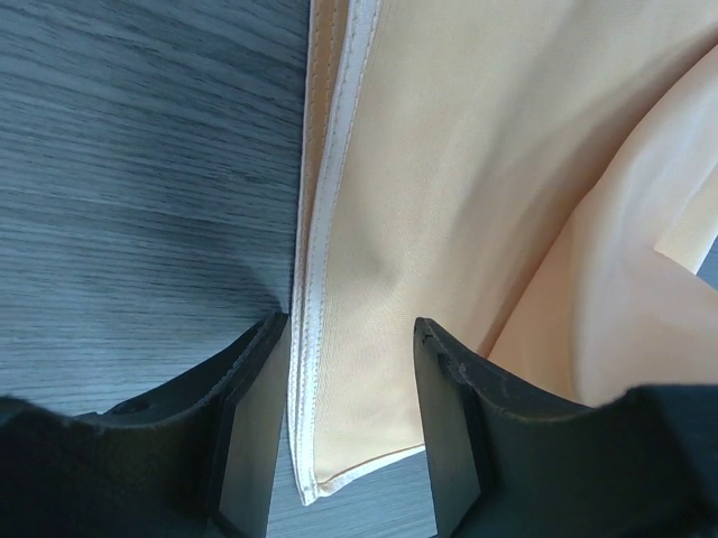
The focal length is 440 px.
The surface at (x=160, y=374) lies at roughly 14.2 centimeters from the camera.
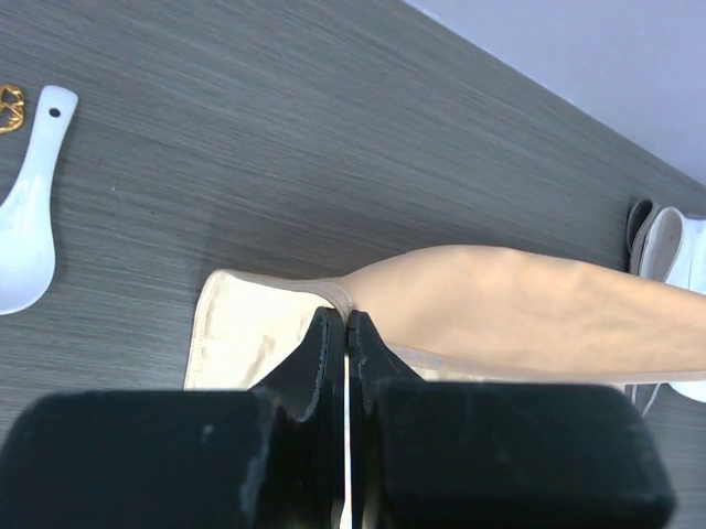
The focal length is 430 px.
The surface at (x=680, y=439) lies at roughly 56.1 centimeters from the camera.
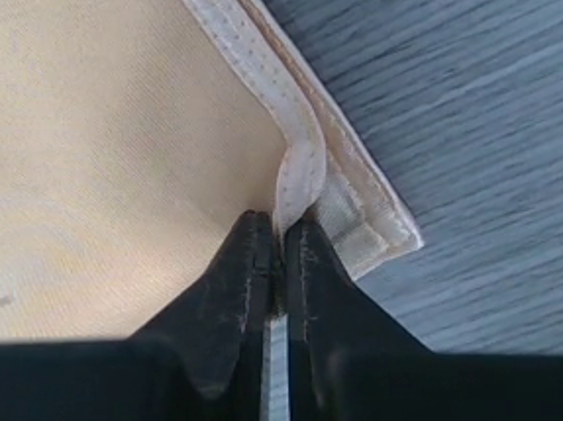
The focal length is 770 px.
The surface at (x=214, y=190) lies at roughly 15.0 centimeters from the camera.
